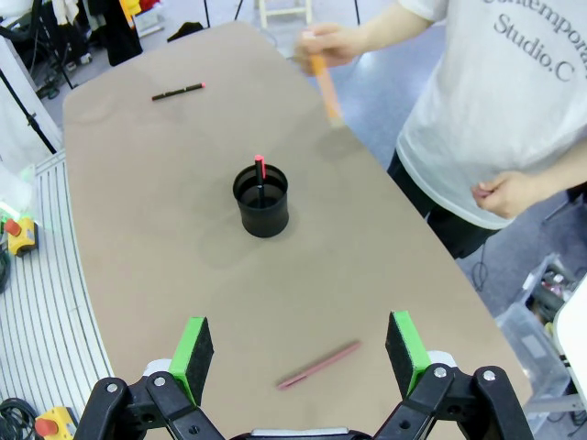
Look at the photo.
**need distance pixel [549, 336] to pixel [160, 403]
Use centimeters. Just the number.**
171.4

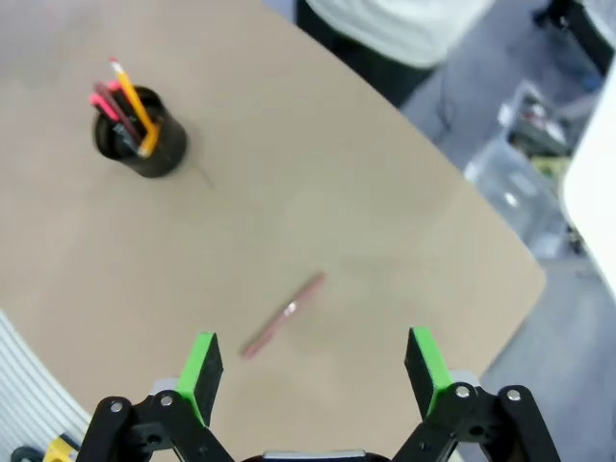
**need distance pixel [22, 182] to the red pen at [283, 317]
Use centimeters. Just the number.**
42.6

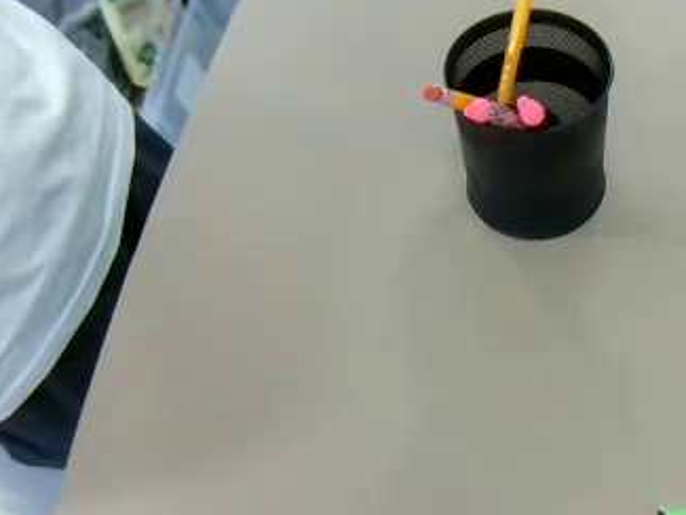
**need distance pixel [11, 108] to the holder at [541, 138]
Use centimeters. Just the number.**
40.3

